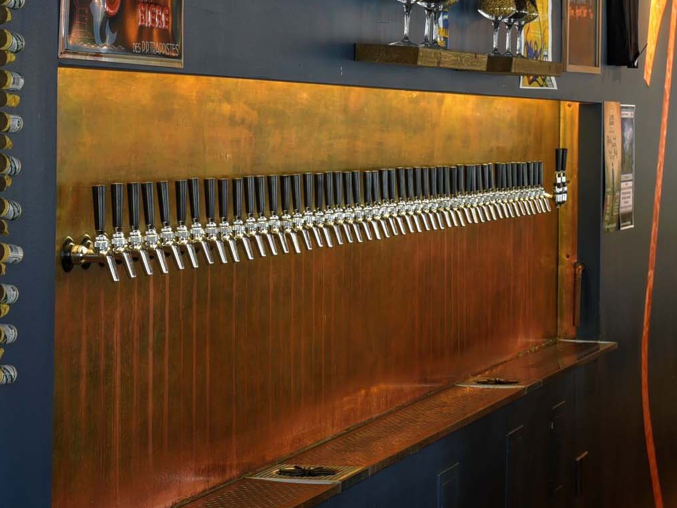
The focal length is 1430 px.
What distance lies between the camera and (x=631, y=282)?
19.8 feet

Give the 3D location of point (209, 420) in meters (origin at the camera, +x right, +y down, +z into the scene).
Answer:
(-0.30, 0.39, 3.38)

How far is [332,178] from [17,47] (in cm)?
153

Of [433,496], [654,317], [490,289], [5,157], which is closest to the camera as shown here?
[5,157]

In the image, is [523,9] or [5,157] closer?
[5,157]

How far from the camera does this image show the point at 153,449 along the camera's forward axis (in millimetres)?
3151

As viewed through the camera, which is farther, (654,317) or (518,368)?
(654,317)

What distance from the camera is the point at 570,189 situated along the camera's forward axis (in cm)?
561

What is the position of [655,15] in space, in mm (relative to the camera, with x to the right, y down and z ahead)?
(1386, -1043, 6228)

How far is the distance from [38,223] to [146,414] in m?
0.79

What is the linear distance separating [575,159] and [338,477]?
255 centimetres

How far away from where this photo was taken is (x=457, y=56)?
157 inches

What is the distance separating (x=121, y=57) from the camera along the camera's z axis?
2.72 m

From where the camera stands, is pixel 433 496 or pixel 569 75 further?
pixel 569 75

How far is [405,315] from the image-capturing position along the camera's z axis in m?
4.42

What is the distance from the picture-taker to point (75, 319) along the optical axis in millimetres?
2877

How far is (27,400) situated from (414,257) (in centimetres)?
217

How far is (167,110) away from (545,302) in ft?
8.87

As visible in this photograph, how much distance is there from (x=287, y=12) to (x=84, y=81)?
24.5 inches

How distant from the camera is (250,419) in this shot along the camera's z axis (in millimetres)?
3559

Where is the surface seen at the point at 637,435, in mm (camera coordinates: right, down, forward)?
(1288, 779, 6114)

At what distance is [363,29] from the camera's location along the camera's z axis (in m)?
3.73

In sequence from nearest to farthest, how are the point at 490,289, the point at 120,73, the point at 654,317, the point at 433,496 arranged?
1. the point at 120,73
2. the point at 433,496
3. the point at 490,289
4. the point at 654,317
